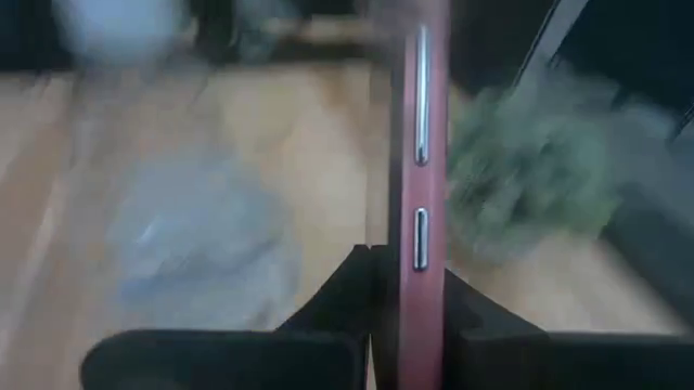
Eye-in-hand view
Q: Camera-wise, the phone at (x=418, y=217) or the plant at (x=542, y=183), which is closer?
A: the phone
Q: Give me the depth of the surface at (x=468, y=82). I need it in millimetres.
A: 588mm
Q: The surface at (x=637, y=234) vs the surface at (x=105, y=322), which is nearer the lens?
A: the surface at (x=105, y=322)
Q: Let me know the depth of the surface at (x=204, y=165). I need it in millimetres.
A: 402mm
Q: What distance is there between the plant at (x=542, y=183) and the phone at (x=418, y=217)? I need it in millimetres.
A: 232mm
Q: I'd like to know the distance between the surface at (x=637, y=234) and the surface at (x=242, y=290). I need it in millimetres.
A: 446mm
